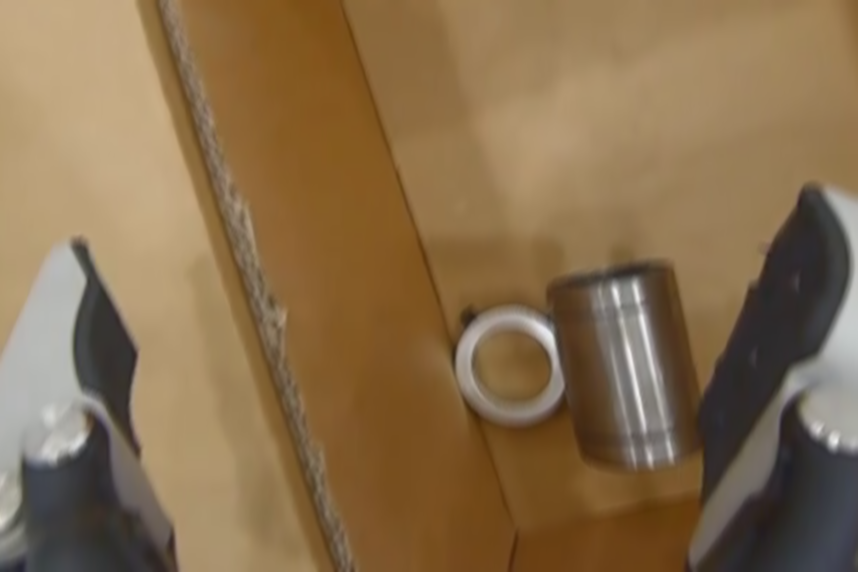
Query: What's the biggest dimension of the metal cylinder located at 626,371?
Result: approx. 7.3 centimetres
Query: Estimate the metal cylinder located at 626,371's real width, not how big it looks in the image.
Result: approx. 4.8 centimetres
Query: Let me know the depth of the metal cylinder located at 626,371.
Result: approx. 24.4 centimetres
